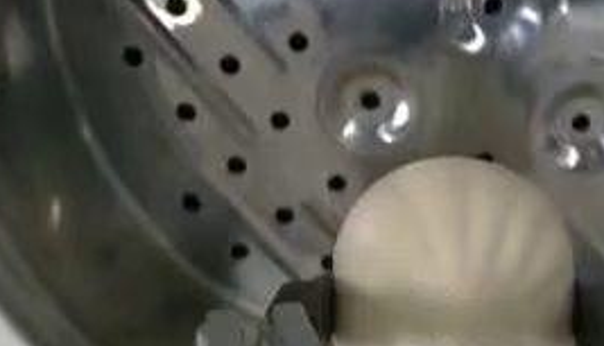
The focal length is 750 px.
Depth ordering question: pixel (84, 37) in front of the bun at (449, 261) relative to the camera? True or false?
false
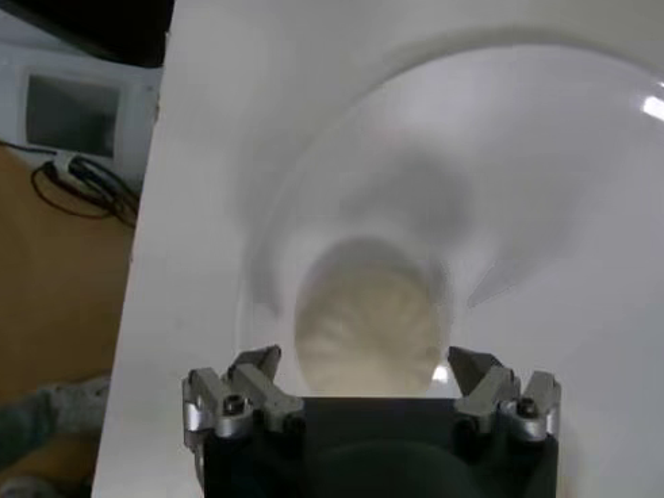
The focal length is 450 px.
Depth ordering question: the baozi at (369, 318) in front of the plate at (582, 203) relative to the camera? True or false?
true
